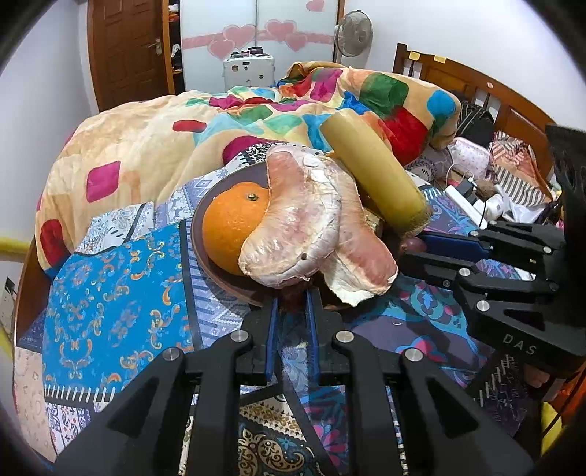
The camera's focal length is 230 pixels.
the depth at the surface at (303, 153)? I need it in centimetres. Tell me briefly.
Along the camera's viewing axis, the surface at (303, 153) is 14.3 centimetres out.
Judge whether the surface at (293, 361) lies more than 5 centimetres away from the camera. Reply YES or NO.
YES.
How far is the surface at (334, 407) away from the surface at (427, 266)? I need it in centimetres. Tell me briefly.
Measured in 3D, the distance from the surface at (334, 407) to the surface at (427, 266) is 10.3 centimetres.
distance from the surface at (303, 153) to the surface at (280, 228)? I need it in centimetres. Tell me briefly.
As the crow flies, the surface at (303, 153) to the surface at (280, 228) is 6.0 centimetres.
